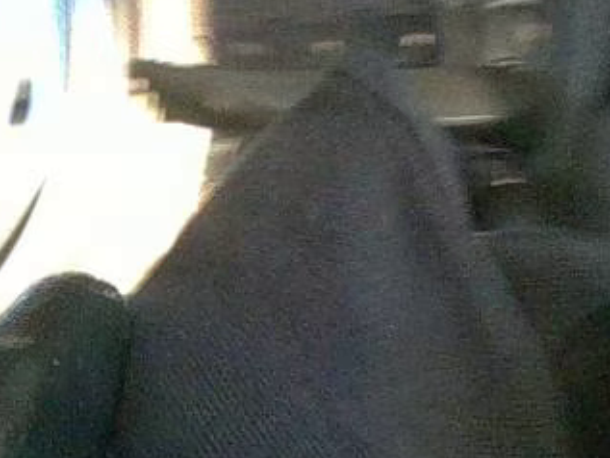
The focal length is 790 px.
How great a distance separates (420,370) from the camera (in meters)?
0.088

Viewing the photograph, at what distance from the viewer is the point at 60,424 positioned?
7.4 centimetres

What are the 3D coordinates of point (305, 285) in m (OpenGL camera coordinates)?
(0.000, -0.007, -0.092)

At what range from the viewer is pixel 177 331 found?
0.089m

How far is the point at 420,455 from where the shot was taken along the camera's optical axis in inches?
3.16

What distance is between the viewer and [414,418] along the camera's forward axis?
0.273 feet

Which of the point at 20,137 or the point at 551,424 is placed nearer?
the point at 551,424

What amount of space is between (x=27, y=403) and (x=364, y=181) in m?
0.051

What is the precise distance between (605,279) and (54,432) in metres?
0.068

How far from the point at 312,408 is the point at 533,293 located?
0.119 ft

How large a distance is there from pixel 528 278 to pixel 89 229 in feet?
1.387

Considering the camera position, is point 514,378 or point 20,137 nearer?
point 514,378

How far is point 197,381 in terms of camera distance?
0.277 feet

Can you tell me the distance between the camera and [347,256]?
9.6 cm

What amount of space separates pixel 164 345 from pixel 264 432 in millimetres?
17

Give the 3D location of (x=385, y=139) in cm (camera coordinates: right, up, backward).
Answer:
(1.1, 1.2, -10.7)

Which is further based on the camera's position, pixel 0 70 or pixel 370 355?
pixel 0 70

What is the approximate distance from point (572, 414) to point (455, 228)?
2.7 centimetres

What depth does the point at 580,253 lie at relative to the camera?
102mm

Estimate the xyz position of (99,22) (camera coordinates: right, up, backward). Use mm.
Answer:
(-127, 127, -481)

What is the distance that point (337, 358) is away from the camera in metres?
0.086
